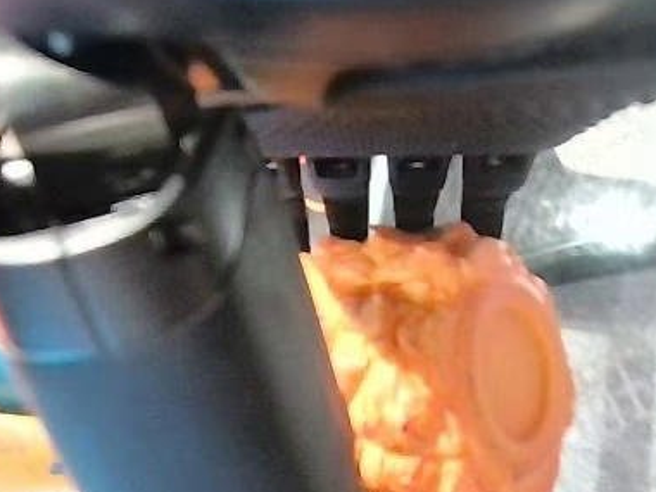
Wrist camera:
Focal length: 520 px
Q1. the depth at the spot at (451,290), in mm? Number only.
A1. 106

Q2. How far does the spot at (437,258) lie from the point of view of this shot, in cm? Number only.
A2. 11.0

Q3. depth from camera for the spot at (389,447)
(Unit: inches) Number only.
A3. 3.8

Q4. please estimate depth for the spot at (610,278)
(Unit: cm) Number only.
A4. 17.5

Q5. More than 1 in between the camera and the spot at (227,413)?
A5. Yes

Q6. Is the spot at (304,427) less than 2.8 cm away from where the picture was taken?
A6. No

